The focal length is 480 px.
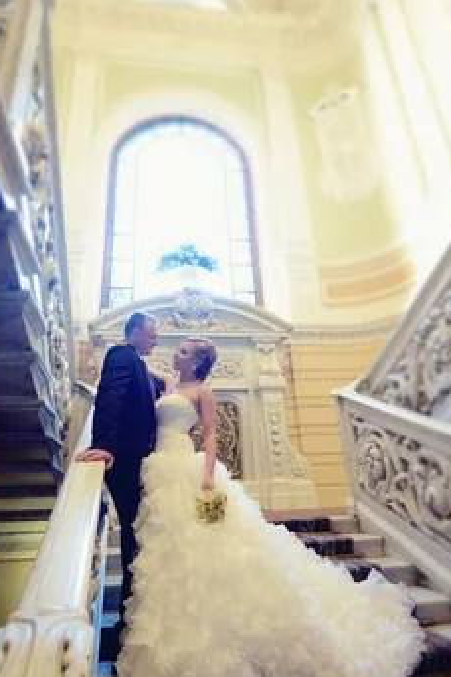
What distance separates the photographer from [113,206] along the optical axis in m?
7.37

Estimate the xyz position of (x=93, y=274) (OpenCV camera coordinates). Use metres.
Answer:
(-1.84, -0.94, 6.64)

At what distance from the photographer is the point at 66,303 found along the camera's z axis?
2813mm

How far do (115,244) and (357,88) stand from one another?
507cm

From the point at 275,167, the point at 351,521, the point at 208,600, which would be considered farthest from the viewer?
the point at 275,167

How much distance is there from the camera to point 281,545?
2.13 meters

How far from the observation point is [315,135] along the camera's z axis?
8053 mm

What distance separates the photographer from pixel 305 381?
20.9 feet

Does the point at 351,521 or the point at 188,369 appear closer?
the point at 188,369

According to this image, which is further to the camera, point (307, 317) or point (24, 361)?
point (307, 317)

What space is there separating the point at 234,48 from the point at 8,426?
27.7ft

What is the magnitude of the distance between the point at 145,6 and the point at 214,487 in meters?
9.40

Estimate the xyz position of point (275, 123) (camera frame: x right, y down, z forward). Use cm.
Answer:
(87, -375, 800)

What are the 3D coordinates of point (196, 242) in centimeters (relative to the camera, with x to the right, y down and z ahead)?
(-45, -152, 731)

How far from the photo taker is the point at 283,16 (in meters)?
8.74

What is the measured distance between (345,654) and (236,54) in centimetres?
925

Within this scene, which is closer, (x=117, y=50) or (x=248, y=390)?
(x=248, y=390)

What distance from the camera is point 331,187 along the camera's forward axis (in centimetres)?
765

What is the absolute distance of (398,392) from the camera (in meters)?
3.28

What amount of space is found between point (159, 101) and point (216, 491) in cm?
773

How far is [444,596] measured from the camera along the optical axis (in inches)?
102

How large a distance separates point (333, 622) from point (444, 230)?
553 cm

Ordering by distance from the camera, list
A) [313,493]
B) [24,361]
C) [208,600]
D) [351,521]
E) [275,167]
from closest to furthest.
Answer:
[208,600]
[24,361]
[351,521]
[313,493]
[275,167]
